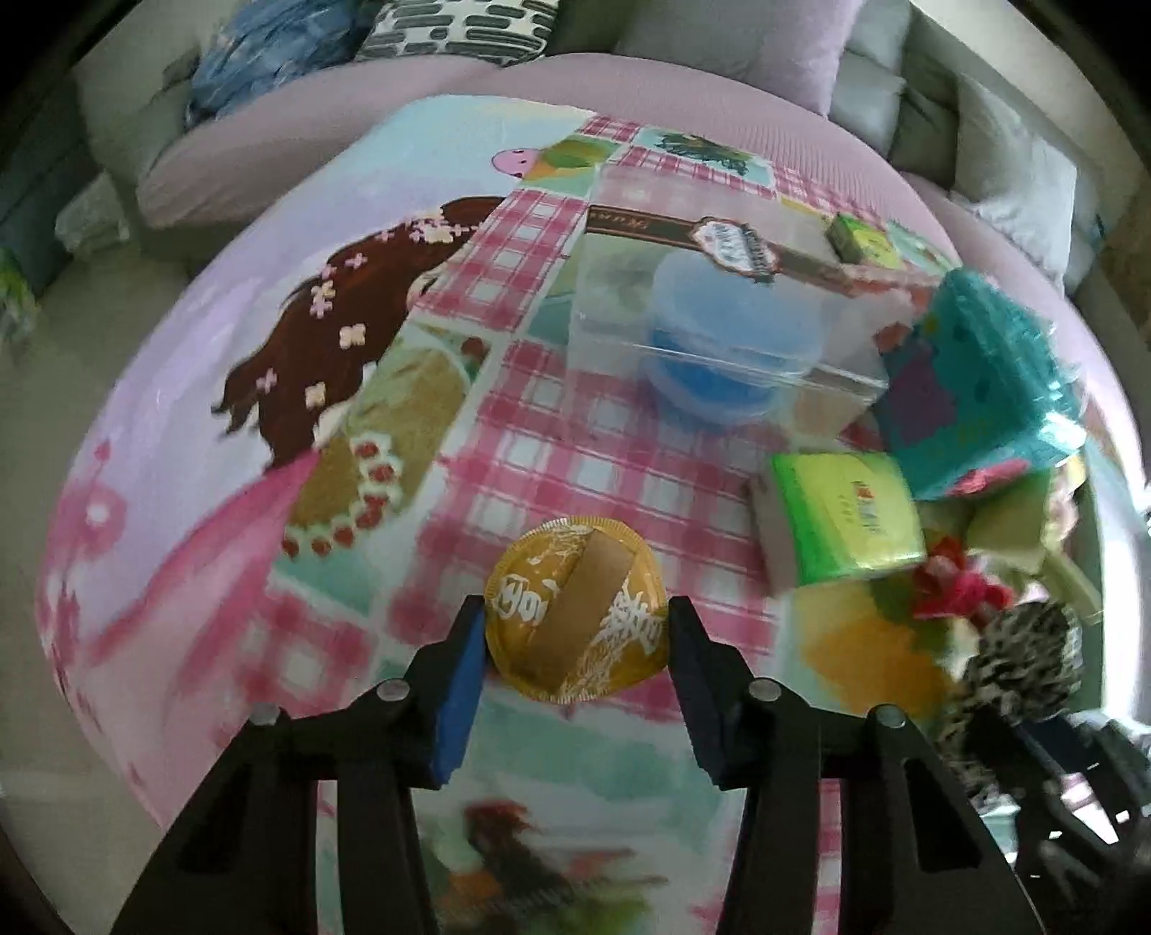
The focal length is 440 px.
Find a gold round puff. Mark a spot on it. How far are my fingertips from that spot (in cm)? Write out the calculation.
Where the fingertips would meet: at (572, 609), depth ≈ 13.1 cm
Gold round puff: at (574, 608), depth ≈ 10.8 cm
Ahead = object depth − fingertip depth = 10.8 − 13.1 = -2.3 cm
Right of the fingertips ≈ 0.0 cm
Down from the fingertips ≈ -0.6 cm
Total distance = √(ahead² + right² + down²) = √((-2.3)² + 0.0² + (-0.6)²) = 2.4 cm
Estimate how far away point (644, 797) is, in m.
0.11
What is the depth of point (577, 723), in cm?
11.7
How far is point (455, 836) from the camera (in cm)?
9.7
